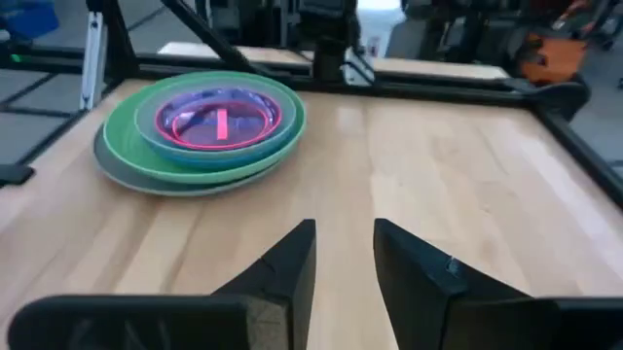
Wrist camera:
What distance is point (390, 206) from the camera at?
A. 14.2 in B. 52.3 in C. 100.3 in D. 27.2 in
A.
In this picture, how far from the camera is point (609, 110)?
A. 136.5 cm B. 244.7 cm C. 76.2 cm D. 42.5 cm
B.
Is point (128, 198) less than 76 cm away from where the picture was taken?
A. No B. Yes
B.
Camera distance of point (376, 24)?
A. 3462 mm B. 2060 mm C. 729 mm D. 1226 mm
B.
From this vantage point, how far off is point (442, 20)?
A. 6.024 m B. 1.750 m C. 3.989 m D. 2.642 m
D.
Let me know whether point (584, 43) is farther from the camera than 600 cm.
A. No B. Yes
A.
